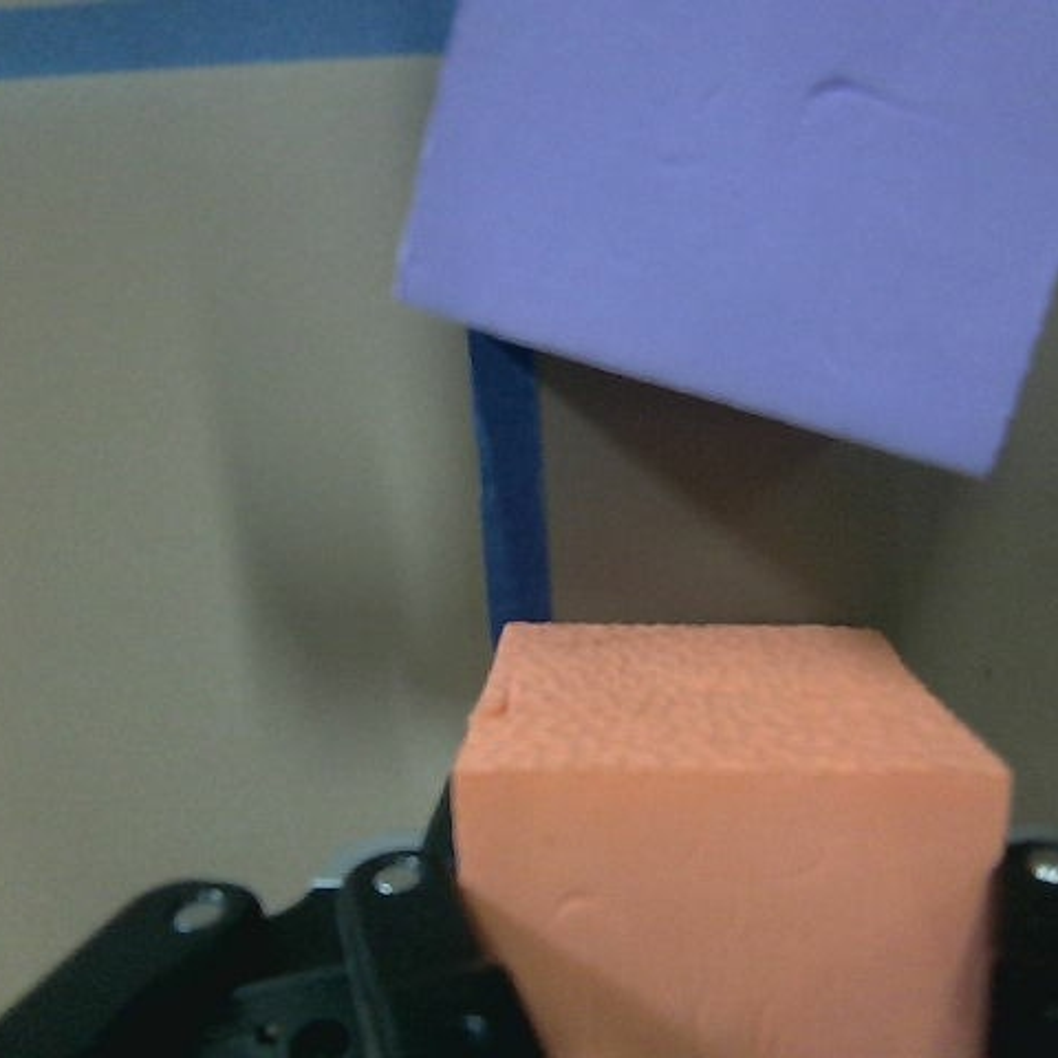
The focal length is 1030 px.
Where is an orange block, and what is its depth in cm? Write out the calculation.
Location: (732, 836)
Edge pixels: (456, 840), (1001, 844)
Apparent size = sqrt((1001 - 456)^2 + (844 - 840)^2) = 545 px
Physical size ≈ 5.6 cm
Distance from the camera = focal length * physical size / apparent size = 1030 * 5.6 / 545 = 10.6 cm
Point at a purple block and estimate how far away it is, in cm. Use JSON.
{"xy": [796, 210], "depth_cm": 9.4}
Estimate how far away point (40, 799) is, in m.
0.17
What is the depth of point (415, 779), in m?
0.17
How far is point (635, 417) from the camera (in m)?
0.16
